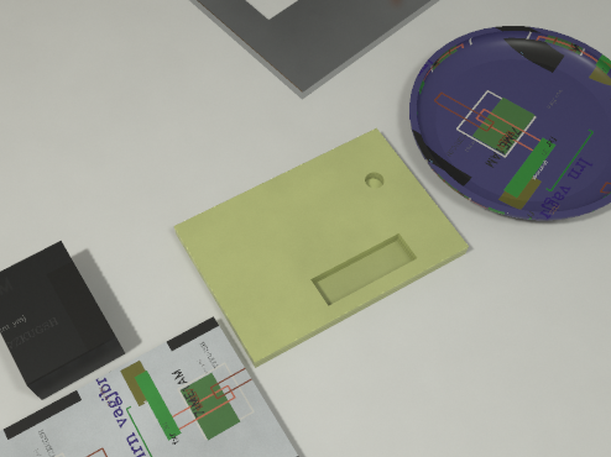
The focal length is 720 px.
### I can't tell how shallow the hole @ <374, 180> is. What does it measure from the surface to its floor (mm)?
8

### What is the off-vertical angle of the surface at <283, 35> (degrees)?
90

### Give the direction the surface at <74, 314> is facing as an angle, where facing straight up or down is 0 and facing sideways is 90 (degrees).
0

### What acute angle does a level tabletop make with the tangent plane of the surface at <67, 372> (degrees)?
89

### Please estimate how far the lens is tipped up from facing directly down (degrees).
30

